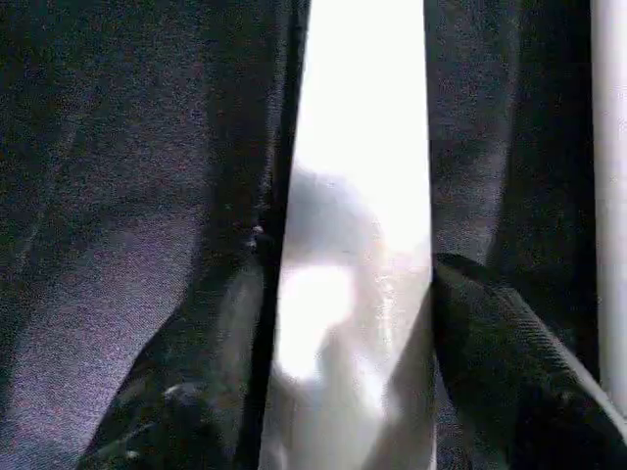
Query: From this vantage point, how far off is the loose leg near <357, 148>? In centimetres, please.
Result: 9.6 cm
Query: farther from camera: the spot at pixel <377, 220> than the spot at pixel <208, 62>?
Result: No
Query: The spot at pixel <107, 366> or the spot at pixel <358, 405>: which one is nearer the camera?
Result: The spot at pixel <358, 405>
